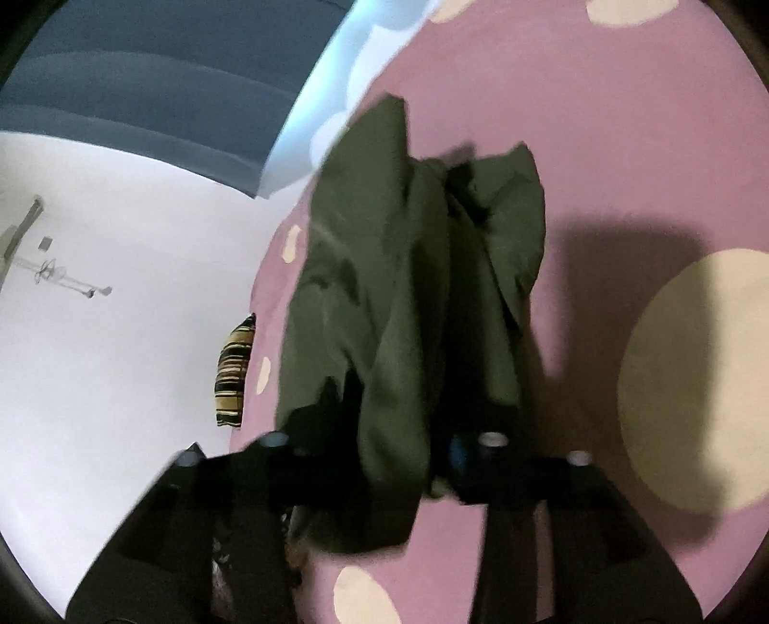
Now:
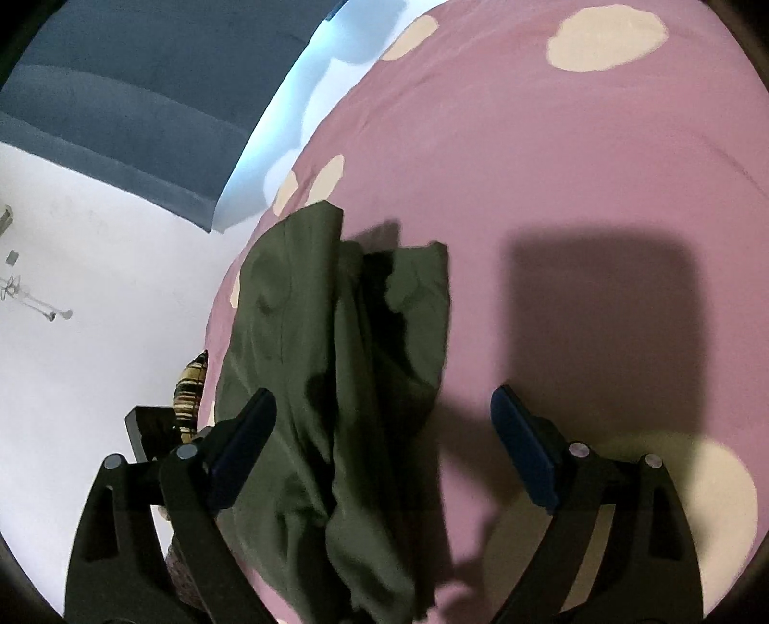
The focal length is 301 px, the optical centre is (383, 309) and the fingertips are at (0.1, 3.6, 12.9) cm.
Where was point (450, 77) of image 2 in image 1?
[506, 30]
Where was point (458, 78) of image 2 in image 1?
[515, 30]
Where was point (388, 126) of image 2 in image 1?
[449, 71]
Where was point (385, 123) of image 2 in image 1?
[446, 69]
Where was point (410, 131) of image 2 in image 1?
[474, 71]
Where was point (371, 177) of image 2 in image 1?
[439, 111]
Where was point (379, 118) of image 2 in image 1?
[439, 66]
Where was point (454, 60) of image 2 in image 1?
[508, 16]
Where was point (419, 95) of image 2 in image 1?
[477, 45]
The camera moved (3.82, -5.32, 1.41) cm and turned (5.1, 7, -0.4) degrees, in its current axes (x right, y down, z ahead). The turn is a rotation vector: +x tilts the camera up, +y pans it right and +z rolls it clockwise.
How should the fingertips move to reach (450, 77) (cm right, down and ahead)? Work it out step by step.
In image 1: (506, 30)
Lens distortion: too large to triangulate
Estimated depth ~ 17.7 cm
Right of the camera ~ 5.2 cm
Down from the camera ~ -18.0 cm
From the fingertips = (right, down, depth) - fingertips = (5.2, -18.0, 17.7) - (0.1, 3.6, 12.9) = (5.1, -21.6, 4.8) cm
If I closed now, would that point be between the fingertips? no
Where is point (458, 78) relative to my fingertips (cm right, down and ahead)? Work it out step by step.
In image 1: (515, 30)
Lens distortion: too large to triangulate
Estimated depth ~ 16.8 cm
Right of the camera ~ 5.5 cm
Down from the camera ~ -17.0 cm
From the fingertips = (right, down, depth) - fingertips = (5.5, -17.0, 16.8) - (0.1, 3.6, 12.9) = (5.4, -20.6, 3.9) cm
If I closed now, would that point be between the fingertips? no
